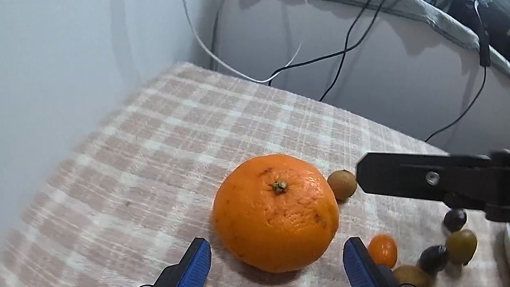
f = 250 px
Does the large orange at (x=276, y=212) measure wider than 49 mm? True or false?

true

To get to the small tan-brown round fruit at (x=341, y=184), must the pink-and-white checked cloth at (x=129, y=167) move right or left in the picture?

right

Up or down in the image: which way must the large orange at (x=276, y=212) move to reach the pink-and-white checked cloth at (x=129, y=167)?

up

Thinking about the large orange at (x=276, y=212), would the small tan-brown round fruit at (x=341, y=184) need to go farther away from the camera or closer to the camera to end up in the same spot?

closer

